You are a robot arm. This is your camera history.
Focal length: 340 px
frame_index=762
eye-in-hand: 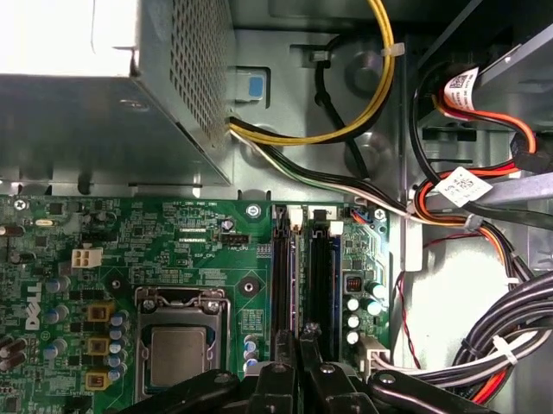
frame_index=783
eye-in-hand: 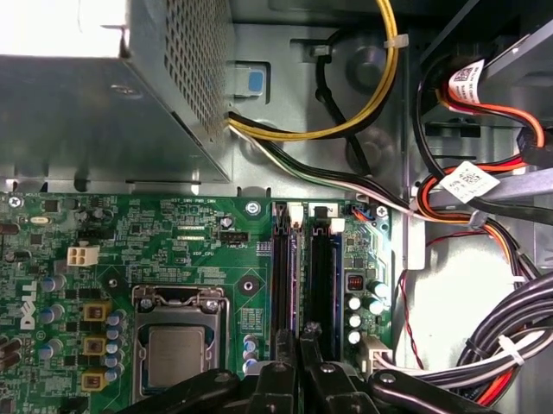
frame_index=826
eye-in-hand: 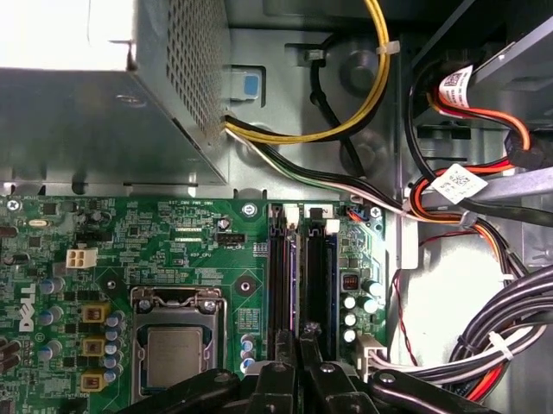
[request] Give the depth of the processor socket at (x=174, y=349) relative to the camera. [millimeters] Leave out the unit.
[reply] 185
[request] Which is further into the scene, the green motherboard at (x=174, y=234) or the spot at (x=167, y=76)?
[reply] green motherboard at (x=174, y=234)
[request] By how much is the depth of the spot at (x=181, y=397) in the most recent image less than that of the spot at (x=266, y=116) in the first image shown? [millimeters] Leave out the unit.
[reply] 127
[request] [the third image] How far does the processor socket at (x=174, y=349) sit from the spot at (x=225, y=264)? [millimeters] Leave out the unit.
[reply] 53
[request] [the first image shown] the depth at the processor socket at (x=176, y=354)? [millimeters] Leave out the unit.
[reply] 186
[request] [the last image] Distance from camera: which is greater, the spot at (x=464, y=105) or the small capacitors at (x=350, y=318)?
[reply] small capacitors at (x=350, y=318)
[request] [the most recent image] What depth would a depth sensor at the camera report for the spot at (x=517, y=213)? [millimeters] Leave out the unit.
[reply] 134
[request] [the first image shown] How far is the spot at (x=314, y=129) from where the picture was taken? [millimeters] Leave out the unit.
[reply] 211
